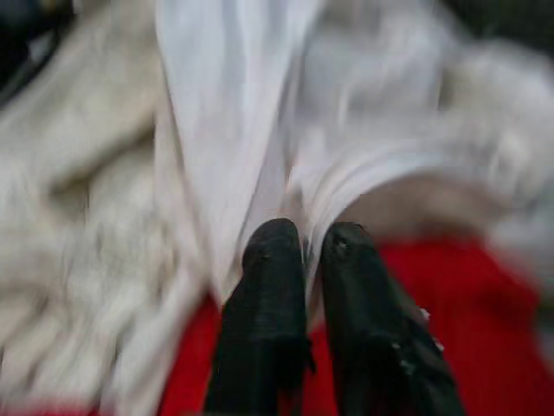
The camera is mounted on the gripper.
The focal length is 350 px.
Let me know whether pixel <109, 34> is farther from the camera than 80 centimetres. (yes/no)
no
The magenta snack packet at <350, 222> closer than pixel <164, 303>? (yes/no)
not visible
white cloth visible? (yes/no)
yes
